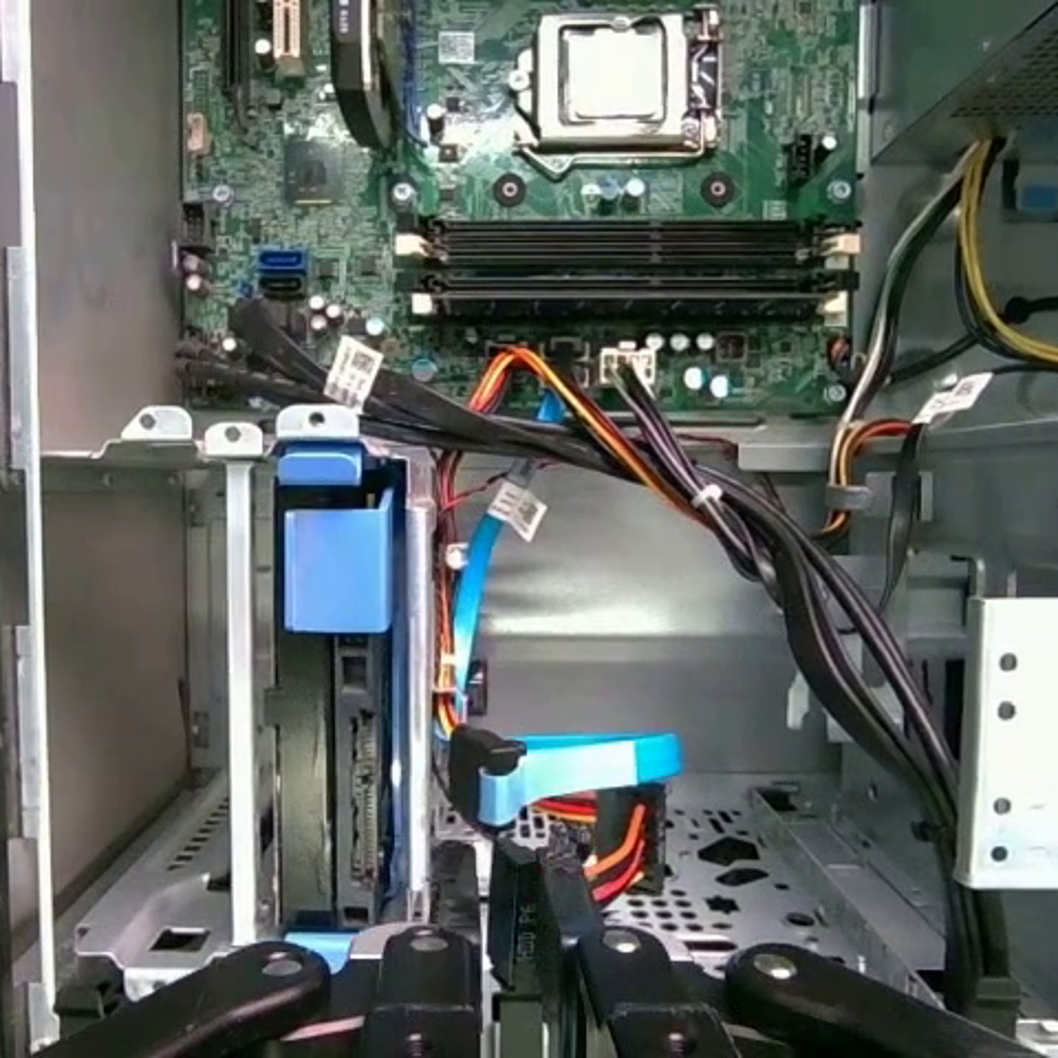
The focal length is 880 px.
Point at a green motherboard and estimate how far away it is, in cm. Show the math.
Position in the image: (276, 175)
Endpoints: (184, 208), (856, 208)
Span in the image = 856 - 184 = 672 px
Real span ≈ 24.2 cm
Distance = focal length × real span / span in the image = 880 × 24.2 / 672 = 31.7 cm
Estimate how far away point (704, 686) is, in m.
0.342
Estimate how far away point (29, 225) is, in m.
0.173
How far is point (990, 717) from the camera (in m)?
0.176
